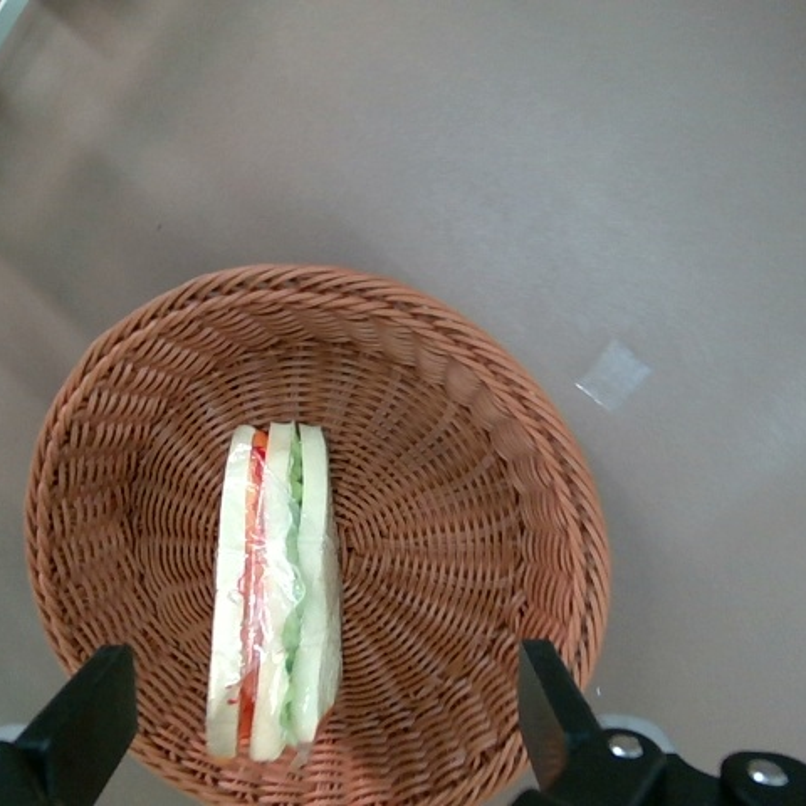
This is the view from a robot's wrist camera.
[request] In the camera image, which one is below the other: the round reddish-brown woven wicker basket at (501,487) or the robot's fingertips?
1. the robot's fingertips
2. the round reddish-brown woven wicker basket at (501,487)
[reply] 1
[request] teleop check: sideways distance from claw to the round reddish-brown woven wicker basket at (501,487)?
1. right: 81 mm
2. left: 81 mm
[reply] 1
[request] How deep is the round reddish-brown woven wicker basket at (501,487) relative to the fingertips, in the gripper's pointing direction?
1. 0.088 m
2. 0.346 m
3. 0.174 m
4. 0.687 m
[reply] 3
